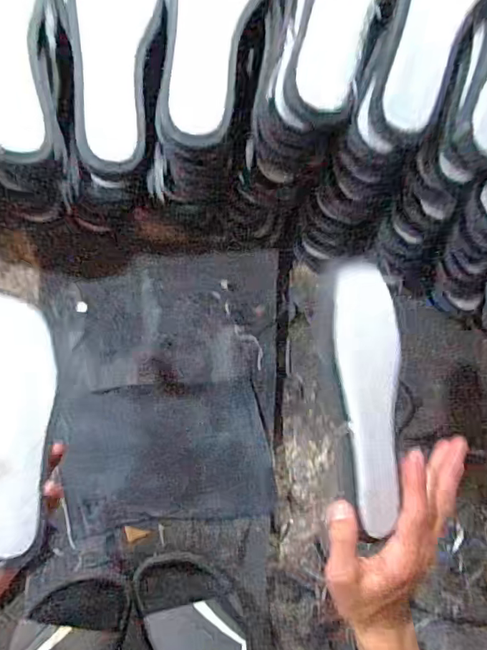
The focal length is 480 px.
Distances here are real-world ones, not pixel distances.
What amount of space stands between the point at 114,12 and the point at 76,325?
308 millimetres

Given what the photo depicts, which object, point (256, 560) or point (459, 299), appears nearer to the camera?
point (256, 560)

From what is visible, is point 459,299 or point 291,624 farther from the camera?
point 459,299

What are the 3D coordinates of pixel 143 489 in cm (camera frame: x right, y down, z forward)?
(-12.0, 19.9, 54.5)

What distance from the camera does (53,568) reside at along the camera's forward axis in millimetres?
484

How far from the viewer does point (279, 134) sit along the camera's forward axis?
19.91 inches

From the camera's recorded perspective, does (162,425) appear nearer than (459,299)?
Yes

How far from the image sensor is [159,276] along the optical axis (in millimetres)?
611

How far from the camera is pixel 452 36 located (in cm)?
48.1

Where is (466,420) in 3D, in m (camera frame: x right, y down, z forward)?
(0.304, 0.137, 0.662)

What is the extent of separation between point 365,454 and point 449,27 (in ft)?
1.23

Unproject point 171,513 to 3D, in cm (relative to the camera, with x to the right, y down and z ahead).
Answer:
(-8.7, 22.8, 54.1)

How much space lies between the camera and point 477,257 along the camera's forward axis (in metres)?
0.59

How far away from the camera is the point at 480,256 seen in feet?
1.92

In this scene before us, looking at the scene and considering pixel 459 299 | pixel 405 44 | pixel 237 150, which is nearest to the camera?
pixel 405 44

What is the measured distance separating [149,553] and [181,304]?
305 mm

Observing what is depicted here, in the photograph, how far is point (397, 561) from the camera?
13.53 inches

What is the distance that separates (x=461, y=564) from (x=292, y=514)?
0.793 feet

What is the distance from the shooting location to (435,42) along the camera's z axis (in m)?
0.48

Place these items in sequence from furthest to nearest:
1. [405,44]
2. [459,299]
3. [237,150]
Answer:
1. [459,299]
2. [237,150]
3. [405,44]

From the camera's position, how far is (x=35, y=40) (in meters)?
0.54

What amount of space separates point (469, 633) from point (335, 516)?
400 millimetres

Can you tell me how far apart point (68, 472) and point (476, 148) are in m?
0.52
